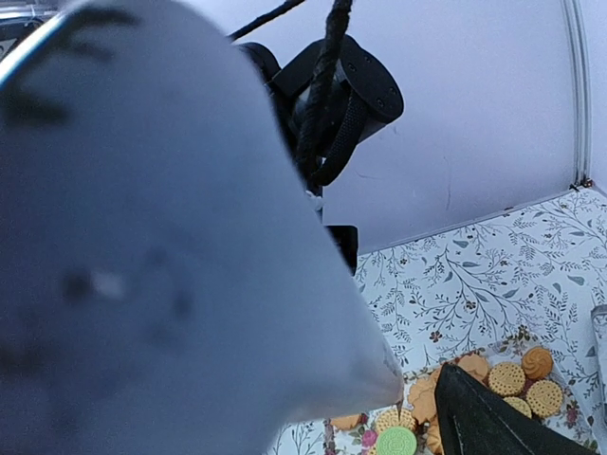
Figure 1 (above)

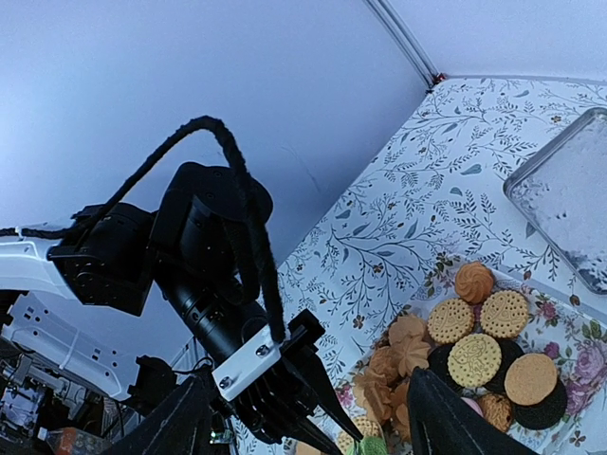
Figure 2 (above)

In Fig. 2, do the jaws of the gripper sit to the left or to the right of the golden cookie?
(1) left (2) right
(1) left
